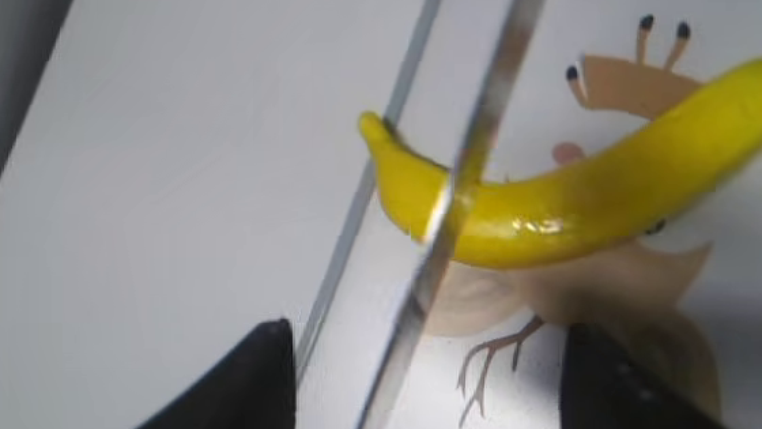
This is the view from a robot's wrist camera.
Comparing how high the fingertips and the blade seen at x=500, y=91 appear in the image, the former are lower.
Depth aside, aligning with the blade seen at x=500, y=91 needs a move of 36 mm to the right and 9 mm up.
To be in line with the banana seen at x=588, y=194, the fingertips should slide 64 mm to the right.
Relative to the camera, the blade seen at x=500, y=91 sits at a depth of 308 mm.
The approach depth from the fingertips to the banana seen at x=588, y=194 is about 140 mm.
